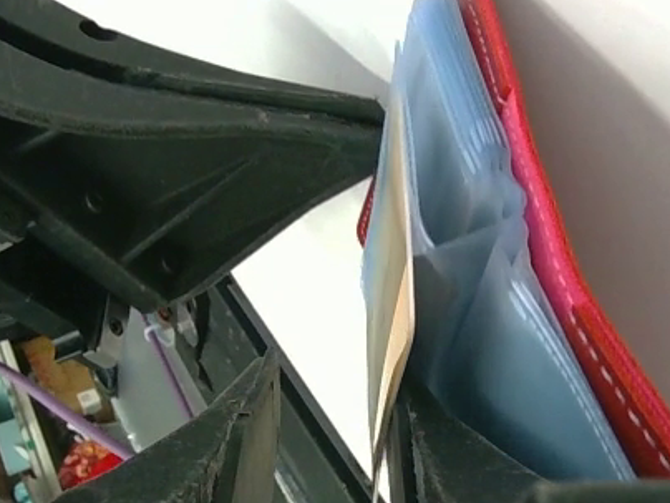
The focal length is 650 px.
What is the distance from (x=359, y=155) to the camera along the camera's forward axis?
0.18 meters

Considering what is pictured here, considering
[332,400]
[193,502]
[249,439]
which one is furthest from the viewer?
[332,400]

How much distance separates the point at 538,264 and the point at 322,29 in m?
0.14

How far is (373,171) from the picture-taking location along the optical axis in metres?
0.18

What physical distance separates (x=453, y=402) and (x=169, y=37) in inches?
10.42

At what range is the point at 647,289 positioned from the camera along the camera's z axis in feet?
0.44

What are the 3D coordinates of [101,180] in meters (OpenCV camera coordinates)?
(-0.060, -0.018, 0.170)

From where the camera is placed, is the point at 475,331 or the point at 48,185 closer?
the point at 475,331

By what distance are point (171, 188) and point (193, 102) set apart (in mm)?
25

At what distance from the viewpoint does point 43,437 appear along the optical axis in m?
2.17

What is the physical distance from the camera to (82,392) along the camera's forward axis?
234.6 centimetres

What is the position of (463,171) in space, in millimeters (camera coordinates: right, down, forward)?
(22, -13, 111)

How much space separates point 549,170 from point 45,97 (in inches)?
4.44

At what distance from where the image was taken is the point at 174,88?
16.7cm

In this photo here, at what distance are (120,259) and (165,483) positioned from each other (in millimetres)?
106

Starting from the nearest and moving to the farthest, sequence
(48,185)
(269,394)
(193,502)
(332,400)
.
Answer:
(193,502) < (269,394) < (48,185) < (332,400)

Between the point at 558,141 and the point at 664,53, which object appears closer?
the point at 664,53

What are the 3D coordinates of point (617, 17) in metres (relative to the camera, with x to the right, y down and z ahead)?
(0.054, -0.044, 0.123)

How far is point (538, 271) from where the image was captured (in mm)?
97

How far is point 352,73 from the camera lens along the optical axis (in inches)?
7.95

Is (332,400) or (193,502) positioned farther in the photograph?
(332,400)

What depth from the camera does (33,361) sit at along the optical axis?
244.7cm
